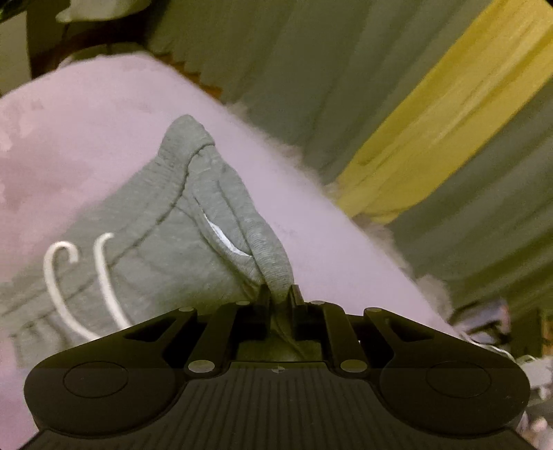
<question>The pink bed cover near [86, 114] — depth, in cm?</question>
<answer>29.8 cm.</answer>
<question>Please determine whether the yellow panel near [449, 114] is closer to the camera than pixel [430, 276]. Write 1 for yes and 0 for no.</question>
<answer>1</answer>
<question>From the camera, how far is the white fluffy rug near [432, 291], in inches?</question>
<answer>45.1 in.</answer>
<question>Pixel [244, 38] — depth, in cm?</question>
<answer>89.3 cm.</answer>
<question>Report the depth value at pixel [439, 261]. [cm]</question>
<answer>108.6 cm.</answer>
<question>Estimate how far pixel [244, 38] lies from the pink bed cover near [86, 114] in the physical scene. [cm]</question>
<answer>88.9 cm.</answer>
